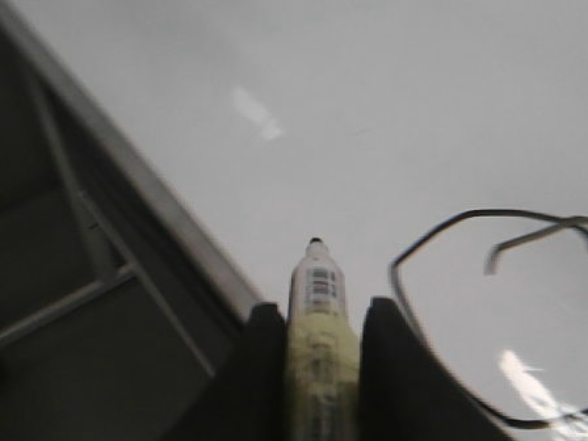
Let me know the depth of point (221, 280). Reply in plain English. The camera is 43 cm from point (221, 280).
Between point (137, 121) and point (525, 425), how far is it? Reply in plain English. Best guess: 34 cm.
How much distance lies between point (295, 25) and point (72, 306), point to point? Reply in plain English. It comes to 110 cm.
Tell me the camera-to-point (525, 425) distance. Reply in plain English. Its depth is about 34 cm.
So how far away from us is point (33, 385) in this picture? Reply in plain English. 131 cm or so.
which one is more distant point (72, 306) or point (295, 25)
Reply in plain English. I think point (72, 306).
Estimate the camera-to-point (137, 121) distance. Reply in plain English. It's roughly 49 cm from the lens.
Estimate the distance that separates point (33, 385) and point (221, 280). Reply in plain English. That's roughly 103 cm.
